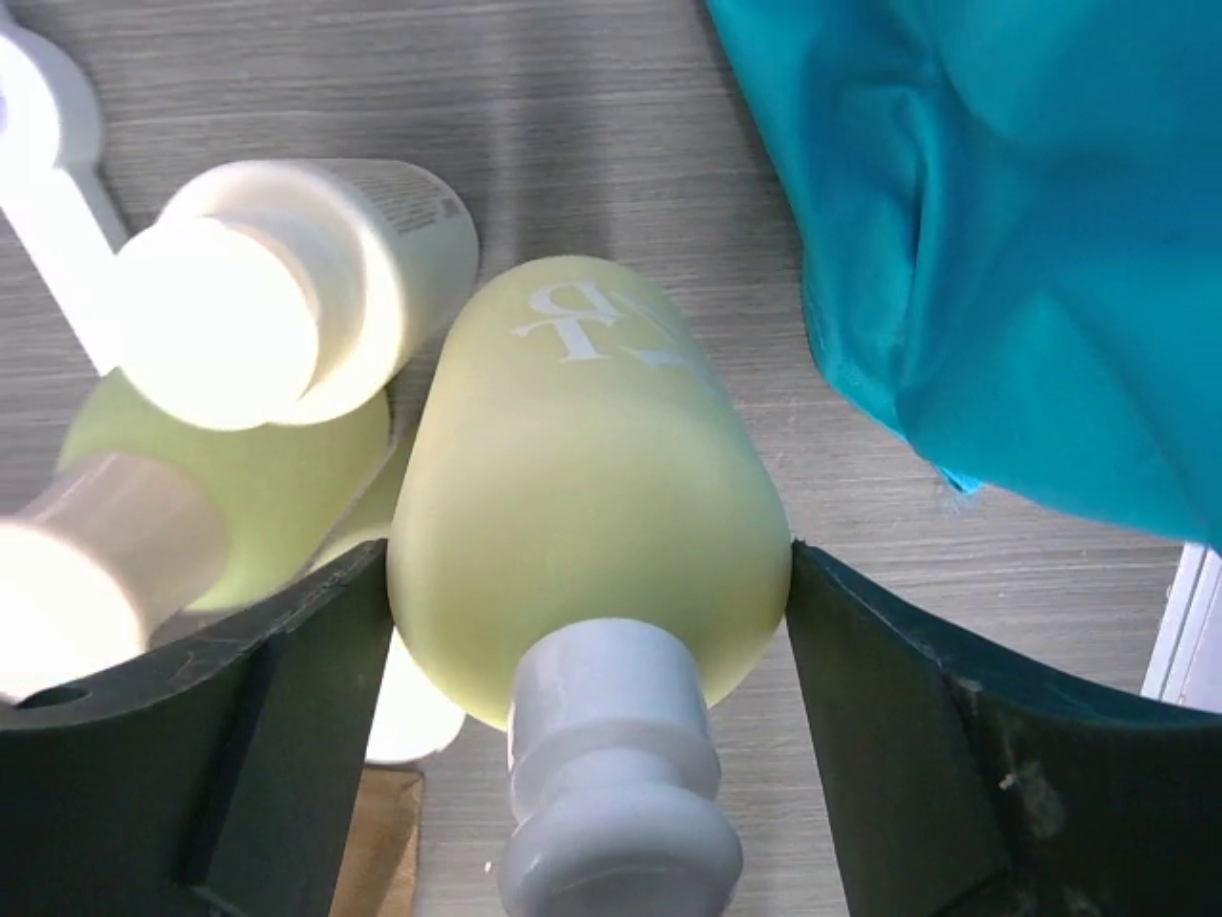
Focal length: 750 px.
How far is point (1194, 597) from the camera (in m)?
0.366
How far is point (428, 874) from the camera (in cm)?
44.5
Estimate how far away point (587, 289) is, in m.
0.184
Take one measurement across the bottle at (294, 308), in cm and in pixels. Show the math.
Physical span ≈ 6.8 cm
Opposite edges: (294, 161), (294, 423)
Span in the image = 423 - 161 = 262 px
